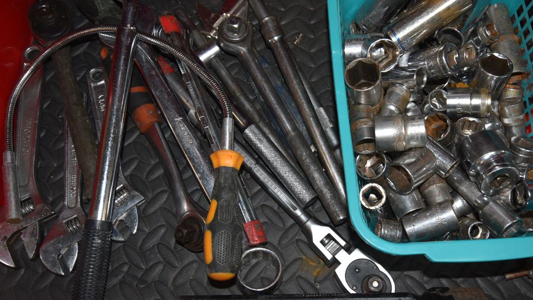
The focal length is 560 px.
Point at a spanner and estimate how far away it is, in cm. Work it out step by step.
Pixel: (23, 180)
Opposite edges: (14, 266), (38, 49)
Span in pixels = √((38 − 14)² + (266 − 49)²) = 218 px
True span ≈ 18.2 cm
Distance = focal length × true span / span in pixels = 560 × 18.2 / 218 = 46.8 cm
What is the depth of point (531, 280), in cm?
45.7
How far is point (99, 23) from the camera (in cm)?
49.9
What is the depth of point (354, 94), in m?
0.418
